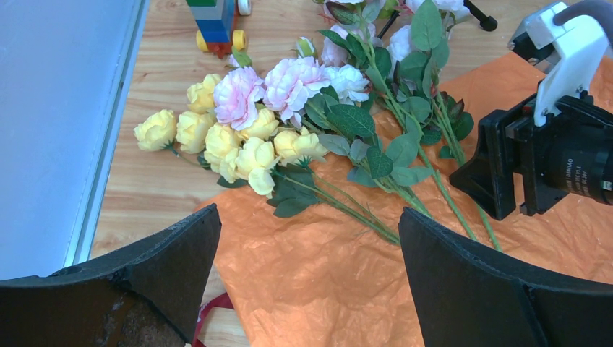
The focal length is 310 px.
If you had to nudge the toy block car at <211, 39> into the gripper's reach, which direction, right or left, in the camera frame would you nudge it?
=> right
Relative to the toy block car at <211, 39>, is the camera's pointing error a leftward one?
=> no
